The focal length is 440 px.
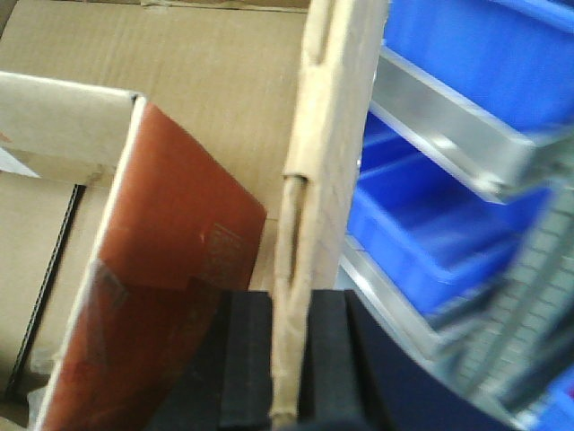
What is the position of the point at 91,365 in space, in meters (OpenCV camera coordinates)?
(-0.059, 0.049, 0.134)

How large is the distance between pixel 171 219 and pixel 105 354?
1.91 inches

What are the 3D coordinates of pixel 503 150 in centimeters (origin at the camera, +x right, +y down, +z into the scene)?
(27.6, -6.4, 56.6)

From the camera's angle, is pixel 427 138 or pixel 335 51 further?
pixel 427 138

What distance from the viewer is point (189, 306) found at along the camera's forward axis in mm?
193

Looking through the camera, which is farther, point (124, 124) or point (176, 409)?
point (124, 124)

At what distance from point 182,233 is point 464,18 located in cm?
54.8

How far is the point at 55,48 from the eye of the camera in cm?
34.1

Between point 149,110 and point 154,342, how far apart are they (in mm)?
86

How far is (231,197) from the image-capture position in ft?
0.693

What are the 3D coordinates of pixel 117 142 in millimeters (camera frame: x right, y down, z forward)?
(-81, -28, 213)

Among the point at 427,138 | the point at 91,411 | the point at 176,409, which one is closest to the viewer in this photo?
the point at 176,409

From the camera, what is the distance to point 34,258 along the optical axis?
0.294 m

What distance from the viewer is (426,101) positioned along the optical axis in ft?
2.161

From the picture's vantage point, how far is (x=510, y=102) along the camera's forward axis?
1.827 feet

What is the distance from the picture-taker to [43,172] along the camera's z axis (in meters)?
0.297

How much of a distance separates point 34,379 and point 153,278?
0.185 metres

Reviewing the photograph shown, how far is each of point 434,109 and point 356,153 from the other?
1.702 feet

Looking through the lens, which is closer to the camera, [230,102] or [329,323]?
[329,323]

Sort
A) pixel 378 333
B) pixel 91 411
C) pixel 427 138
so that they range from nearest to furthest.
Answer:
pixel 378 333 → pixel 91 411 → pixel 427 138

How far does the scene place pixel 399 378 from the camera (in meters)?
0.077

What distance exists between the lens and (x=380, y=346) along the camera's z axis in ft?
0.289

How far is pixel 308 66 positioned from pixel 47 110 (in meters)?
0.156
